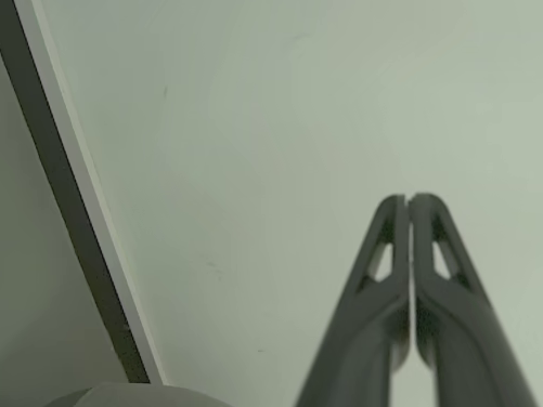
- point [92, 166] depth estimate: 0.803 meters
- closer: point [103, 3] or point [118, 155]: Point [103, 3]
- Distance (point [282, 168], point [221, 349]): 0.390 meters
